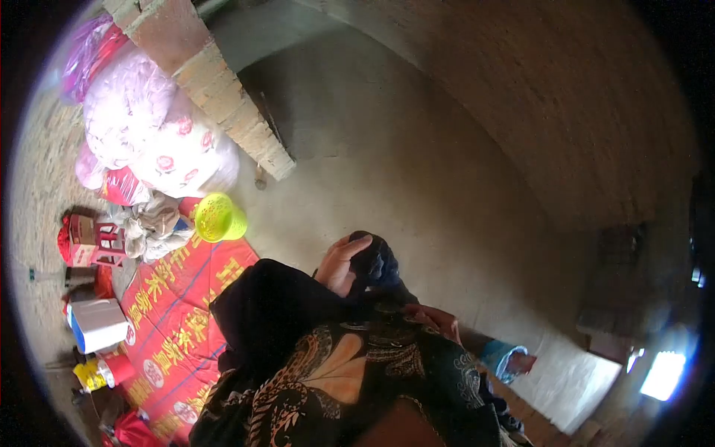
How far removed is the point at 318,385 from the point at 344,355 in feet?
0.148

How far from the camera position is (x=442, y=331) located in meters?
0.328

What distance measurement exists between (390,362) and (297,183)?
4.286 feet

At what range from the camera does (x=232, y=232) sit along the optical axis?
3.770ft

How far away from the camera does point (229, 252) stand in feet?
4.348

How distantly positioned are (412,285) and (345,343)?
1.167 meters

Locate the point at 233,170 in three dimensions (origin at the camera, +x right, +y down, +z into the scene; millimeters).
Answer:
(-790, -349, 1227)

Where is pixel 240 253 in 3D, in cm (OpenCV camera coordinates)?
(-77.5, 17.0, 131.3)

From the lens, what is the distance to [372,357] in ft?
0.691

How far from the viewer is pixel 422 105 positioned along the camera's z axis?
1378mm

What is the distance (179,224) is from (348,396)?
163.8cm

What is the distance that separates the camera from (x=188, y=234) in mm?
1279

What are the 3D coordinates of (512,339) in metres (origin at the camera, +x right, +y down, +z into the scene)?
(1.117, 0.828, 1.254)

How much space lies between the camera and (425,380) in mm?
192

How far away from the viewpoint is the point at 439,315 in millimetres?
354

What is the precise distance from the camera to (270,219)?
132.5cm

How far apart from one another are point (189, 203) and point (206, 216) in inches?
13.55

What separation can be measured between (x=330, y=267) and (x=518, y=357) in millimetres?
1461
